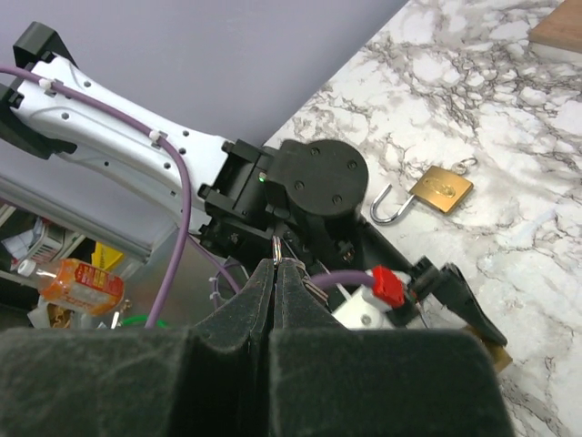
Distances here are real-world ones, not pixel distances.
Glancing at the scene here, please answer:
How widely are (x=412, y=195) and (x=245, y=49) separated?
0.454 meters

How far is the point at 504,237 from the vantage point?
0.408 metres

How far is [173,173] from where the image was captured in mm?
303

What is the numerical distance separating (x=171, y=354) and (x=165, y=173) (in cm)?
29.2

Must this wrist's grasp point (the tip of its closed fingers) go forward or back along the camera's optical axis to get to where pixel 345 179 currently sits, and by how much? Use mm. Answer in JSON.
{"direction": "forward", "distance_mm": 88}

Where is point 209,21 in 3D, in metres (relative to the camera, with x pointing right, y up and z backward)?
(-0.155, 0.367, -0.653)

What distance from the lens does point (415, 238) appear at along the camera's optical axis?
472mm

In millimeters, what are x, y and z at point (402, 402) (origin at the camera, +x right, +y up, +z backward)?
(9, -15, -30)

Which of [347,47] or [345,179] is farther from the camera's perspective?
[347,47]

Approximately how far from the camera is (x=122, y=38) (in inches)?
24.05

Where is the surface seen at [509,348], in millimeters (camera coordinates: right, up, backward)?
(217, -128, -355)

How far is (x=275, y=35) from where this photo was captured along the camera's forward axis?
28.14 inches

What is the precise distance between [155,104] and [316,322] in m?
0.716

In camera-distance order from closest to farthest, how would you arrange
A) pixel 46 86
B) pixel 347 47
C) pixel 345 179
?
pixel 345 179
pixel 46 86
pixel 347 47

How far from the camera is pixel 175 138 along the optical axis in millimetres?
308

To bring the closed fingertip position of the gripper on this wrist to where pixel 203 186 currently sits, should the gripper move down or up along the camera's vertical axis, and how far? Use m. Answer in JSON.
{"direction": "up", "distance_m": 0.049}

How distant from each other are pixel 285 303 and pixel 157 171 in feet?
0.813

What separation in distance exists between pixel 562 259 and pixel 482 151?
0.175 meters

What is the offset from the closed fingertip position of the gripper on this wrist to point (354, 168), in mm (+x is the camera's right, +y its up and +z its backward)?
(47, 54, -90)

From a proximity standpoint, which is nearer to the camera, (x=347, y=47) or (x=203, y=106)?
(x=203, y=106)

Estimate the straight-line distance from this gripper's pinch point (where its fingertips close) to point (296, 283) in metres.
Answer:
0.038

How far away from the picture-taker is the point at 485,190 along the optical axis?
0.447m

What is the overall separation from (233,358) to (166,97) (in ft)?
2.426

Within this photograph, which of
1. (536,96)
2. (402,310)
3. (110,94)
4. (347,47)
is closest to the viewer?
(402,310)

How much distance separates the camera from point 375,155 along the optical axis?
58.3 centimetres

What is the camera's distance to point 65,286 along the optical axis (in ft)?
2.349
